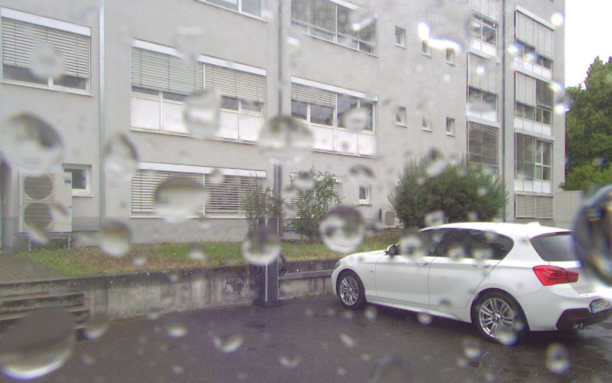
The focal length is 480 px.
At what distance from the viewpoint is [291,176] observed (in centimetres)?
1594

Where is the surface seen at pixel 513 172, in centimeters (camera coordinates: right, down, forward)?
(1066, -92, 2505)

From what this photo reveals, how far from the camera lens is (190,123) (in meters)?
13.9

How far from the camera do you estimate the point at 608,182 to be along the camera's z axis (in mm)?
22056

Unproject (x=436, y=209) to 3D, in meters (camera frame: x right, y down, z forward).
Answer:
(3.79, 0.51, 14.04)

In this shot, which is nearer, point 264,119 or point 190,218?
point 190,218

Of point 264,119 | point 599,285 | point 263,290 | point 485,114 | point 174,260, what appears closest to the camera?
point 599,285

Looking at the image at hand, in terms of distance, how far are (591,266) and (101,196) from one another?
419 inches

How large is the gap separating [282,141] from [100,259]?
26.3 feet

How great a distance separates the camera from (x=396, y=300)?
713cm

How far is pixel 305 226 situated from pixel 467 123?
12.1m

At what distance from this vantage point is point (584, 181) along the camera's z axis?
23167 millimetres

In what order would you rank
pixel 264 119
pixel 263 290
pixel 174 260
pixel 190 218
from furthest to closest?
1. pixel 264 119
2. pixel 190 218
3. pixel 174 260
4. pixel 263 290

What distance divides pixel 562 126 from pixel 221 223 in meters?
23.3

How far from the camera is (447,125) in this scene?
856 inches

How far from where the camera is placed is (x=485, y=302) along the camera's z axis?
5.93 metres

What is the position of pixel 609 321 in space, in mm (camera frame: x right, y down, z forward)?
(3614, 1484, 5706)

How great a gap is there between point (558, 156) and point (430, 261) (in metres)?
25.4

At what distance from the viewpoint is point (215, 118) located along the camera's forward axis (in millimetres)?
14454

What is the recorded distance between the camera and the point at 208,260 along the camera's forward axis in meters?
8.97

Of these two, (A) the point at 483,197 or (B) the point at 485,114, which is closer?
(A) the point at 483,197

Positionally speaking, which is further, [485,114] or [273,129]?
[485,114]

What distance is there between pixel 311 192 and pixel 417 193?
305cm
